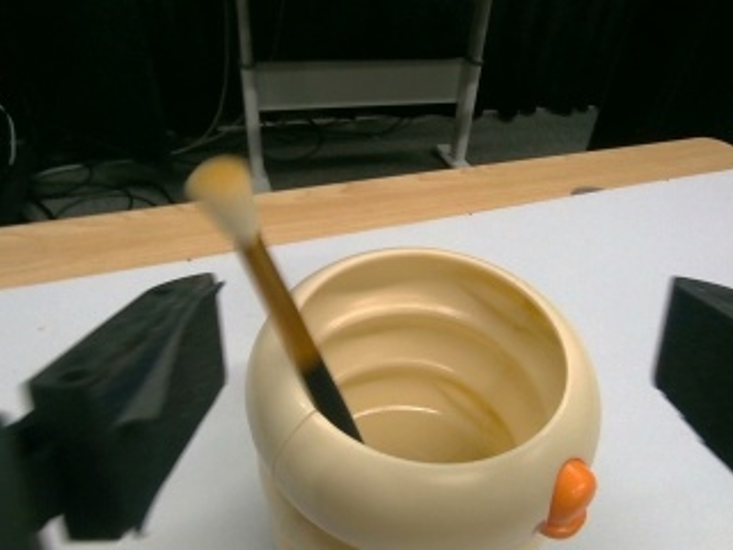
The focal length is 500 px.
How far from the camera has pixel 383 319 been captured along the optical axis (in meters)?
0.192

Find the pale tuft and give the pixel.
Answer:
(223,191)

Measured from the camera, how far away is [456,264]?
0.177m

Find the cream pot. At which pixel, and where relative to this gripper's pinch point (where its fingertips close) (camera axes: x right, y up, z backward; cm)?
(422, 388), offset (0.9, -4.2, -10.3)

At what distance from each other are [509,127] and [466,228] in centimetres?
212.9

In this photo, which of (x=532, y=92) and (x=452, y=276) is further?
(x=532, y=92)

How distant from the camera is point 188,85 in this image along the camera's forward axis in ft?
5.072

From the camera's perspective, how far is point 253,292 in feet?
0.977

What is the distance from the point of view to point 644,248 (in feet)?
1.148

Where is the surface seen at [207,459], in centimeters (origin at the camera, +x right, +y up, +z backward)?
(-6.8, -7.9, -21.7)

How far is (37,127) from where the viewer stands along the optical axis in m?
1.612

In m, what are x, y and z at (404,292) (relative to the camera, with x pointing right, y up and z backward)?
(0.014, -0.006, -0.186)

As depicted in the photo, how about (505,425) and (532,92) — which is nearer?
(505,425)

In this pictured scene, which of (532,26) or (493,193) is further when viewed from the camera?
(532,26)

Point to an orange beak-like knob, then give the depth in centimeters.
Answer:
[569,500], 11.7 centimeters

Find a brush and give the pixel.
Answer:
(271, 301)

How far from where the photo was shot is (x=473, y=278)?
0.178 metres

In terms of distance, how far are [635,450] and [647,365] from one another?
59 mm

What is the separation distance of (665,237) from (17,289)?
0.431 m

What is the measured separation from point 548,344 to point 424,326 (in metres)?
0.053

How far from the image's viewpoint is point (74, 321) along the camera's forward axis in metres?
0.274
